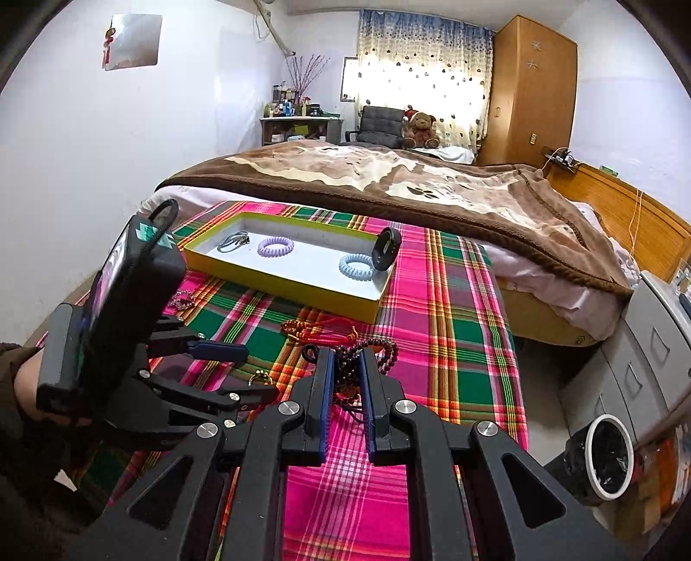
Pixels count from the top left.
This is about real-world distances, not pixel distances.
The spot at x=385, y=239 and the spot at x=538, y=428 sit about 809 millimeters from each other.
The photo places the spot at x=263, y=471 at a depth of 52 millimeters.
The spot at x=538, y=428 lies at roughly 602 millimeters from the camera.
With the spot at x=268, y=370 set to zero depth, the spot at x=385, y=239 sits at 145 millimeters.
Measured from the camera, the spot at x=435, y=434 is 65 millimeters away.
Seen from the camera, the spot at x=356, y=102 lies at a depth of 2231 millimeters.
